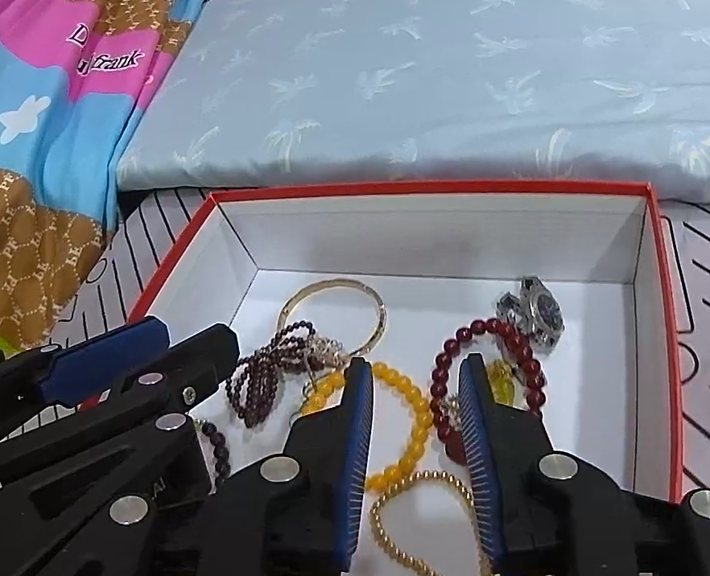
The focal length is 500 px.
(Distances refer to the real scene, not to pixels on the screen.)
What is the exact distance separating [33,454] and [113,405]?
0.077 ft

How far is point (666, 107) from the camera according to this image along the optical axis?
0.792 feet

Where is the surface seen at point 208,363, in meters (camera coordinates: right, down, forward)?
(-0.045, 0.023, 0.149)

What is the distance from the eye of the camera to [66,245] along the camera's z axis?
0.393 m

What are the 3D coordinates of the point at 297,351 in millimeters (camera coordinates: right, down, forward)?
(-29, 32, 250)

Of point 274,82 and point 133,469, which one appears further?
point 274,82

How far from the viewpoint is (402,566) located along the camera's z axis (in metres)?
0.177

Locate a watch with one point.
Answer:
(534, 309)

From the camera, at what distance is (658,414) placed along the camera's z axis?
14.2cm

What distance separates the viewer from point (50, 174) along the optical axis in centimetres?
41.4

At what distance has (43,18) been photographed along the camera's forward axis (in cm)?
46.2

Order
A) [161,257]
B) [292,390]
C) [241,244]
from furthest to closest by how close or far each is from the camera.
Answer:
1. [161,257]
2. [241,244]
3. [292,390]

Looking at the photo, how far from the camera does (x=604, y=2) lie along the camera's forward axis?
0.351 meters

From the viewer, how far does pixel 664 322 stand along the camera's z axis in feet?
0.474

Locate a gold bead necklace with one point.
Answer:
[434,538]

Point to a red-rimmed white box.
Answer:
(434, 191)

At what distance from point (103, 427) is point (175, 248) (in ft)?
0.556

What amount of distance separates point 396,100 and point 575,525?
31.2cm

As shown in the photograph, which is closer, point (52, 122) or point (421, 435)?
point (421, 435)

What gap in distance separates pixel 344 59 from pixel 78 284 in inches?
11.94
